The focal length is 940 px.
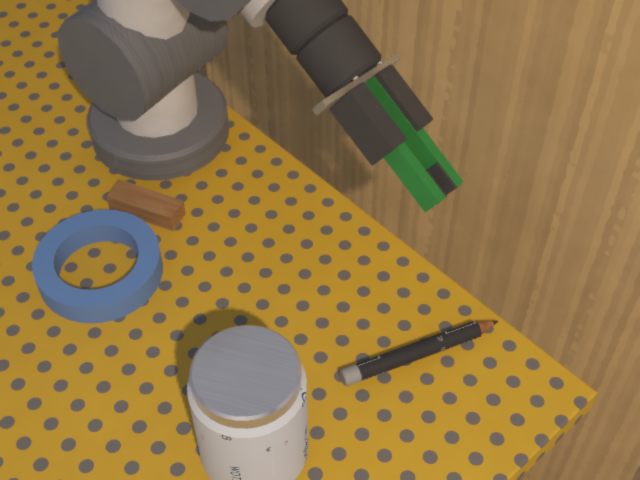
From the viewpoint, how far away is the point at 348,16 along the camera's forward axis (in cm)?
75.5

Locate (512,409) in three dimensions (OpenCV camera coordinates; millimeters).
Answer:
(159, 140, 775)

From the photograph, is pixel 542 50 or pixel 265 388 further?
pixel 542 50

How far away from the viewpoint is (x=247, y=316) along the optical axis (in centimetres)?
83.7

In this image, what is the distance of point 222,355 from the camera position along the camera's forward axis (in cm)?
66.8

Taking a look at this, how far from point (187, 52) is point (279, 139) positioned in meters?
0.568

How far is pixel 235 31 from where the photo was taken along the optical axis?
53.58 inches

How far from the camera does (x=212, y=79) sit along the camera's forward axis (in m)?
1.498

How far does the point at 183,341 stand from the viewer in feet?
2.690

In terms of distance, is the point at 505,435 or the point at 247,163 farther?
the point at 247,163

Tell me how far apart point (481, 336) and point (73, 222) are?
1.274ft

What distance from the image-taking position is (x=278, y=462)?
0.688m

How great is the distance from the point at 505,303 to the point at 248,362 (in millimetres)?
618

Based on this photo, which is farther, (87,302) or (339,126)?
(339,126)

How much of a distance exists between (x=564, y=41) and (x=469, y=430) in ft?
1.266

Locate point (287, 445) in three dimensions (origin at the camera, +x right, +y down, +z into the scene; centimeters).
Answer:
(-2.3, 14.8, 67.9)

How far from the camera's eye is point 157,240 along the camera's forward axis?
86.3cm
